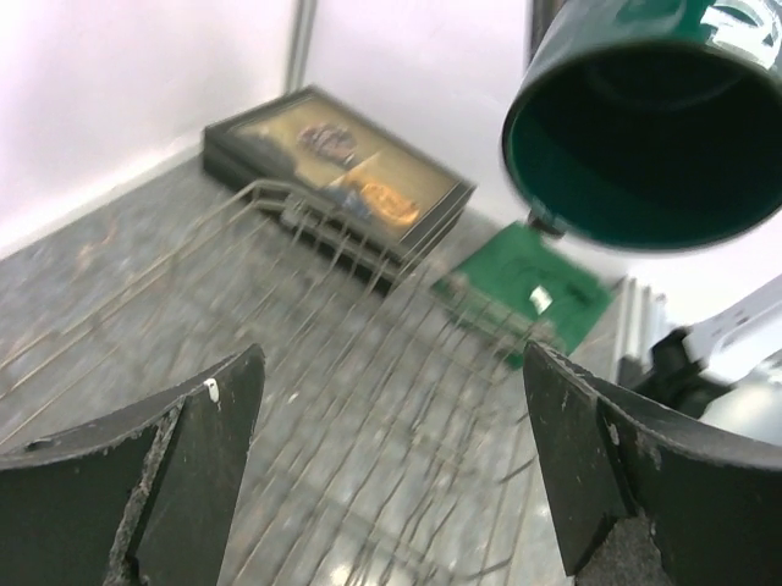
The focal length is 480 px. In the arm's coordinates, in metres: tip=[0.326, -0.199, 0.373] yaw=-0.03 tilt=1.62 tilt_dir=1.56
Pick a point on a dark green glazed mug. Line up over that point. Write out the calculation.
Dark green glazed mug: pixel (642, 133)
Going straight down, the gripper lands: below the picture
Error right in the picture ≈ 0.096 m
Error up in the picture ≈ 0.100 m
Picture right, in the arm's axes = (cos(yaw), sin(yaw)) = (cos(-0.03), sin(-0.03)) = (1.000, -0.030)
Picture up, in the arm's axes = (-sin(yaw), cos(yaw)) = (0.030, 1.000)
Move = error right × picture right + error up × picture up = 0.096 × (1.000, -0.030) + 0.100 × (0.030, 1.000) = (0.099, 0.097) m
Goal = tip + move = (0.326, -0.199) + (0.099, 0.097) = (0.425, -0.102) m
Distance to move = √(0.099² + 0.097²) = 0.139 m
Already lined up (within 0.02 m)? 0.139 ≥ 0.02, so no
